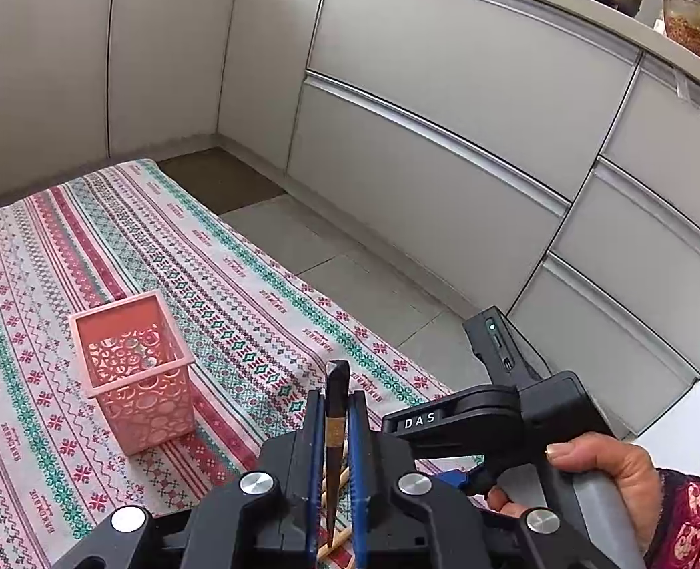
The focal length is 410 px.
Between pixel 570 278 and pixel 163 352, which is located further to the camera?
pixel 570 278

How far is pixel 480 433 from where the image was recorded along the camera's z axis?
207 mm

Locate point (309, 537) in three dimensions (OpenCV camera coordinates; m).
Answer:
(-0.007, 0.047, 0.067)

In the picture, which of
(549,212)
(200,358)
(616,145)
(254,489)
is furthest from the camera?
(549,212)

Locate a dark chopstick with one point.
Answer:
(335, 435)

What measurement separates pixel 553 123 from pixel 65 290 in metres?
0.798

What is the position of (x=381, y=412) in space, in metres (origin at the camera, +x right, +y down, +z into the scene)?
(0.030, 0.121, 0.377)

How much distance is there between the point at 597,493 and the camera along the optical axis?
0.163 meters

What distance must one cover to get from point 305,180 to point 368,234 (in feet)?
0.816

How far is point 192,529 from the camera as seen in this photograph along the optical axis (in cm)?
5.9

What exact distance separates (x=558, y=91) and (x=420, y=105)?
0.996 feet

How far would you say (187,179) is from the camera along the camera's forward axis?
47.32 inches

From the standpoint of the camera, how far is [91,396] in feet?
0.704

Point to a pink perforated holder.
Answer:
(136, 370)

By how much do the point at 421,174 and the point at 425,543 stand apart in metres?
0.884

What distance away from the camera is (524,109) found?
0.673 m

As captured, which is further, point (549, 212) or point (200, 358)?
point (549, 212)

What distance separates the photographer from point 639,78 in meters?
0.501

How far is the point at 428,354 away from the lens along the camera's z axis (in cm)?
89.1
